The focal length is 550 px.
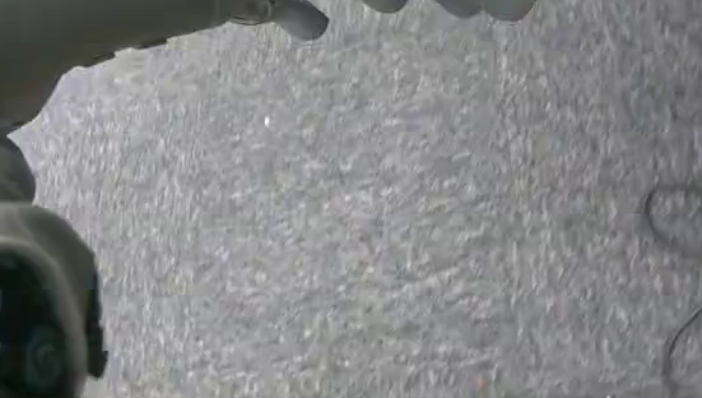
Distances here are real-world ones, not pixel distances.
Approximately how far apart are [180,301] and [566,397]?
1.703 feet

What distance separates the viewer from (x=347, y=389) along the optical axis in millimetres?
627

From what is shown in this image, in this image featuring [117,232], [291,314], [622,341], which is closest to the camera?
[622,341]

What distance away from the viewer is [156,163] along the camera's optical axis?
0.888m

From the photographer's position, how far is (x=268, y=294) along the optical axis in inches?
28.23

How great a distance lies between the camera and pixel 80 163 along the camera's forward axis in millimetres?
981

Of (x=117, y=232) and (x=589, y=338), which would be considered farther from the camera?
(x=117, y=232)

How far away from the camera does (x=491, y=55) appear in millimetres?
647

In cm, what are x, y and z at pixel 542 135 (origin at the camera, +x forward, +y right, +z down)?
(59.0, 21.4, -7.0)

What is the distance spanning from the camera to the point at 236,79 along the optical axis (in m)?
0.847

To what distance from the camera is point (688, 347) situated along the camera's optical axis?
1.548 feet

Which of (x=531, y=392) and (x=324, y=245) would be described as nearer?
(x=531, y=392)

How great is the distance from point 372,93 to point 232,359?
38.2 centimetres

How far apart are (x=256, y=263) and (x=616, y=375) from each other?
1.480 ft

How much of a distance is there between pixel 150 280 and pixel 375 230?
363 millimetres

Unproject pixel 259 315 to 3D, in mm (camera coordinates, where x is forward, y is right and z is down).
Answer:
(714, -113, 146)

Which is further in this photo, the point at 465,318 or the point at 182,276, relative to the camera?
the point at 182,276

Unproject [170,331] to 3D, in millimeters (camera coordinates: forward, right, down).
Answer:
(779, -243, 178)

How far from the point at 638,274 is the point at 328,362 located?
0.354 meters

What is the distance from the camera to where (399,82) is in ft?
2.306

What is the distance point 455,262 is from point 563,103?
21.5 cm

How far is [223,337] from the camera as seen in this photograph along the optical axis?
0.732 m

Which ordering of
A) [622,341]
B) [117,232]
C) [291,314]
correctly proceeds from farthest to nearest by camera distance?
[117,232]
[291,314]
[622,341]
